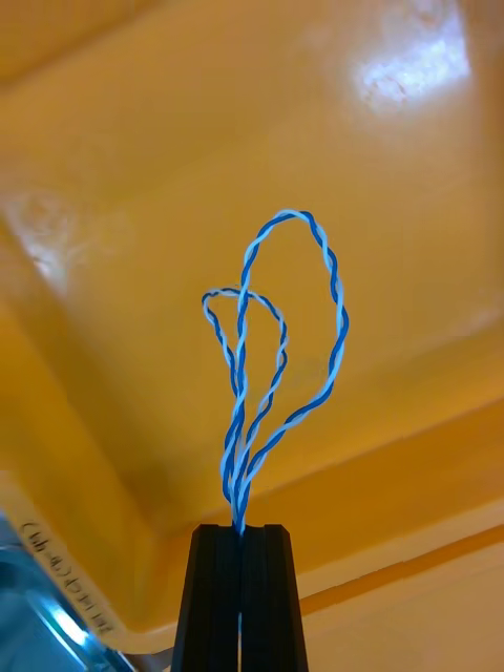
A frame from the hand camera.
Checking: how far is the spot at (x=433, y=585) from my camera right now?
21.2 centimetres

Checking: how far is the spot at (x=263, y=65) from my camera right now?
19.9 centimetres

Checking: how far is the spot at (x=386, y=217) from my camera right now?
22.1 centimetres

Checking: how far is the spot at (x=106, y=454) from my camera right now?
26.0 centimetres

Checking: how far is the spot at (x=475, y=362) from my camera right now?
24.8 centimetres

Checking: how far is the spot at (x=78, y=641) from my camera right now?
26.8 centimetres

